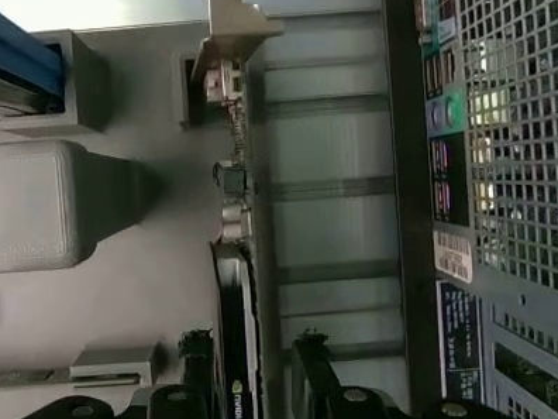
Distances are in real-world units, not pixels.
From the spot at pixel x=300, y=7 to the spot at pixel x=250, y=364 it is 166 millimetres.
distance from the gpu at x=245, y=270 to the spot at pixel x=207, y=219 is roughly 78 millimetres
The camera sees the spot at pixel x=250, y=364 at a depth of 190 millimetres.
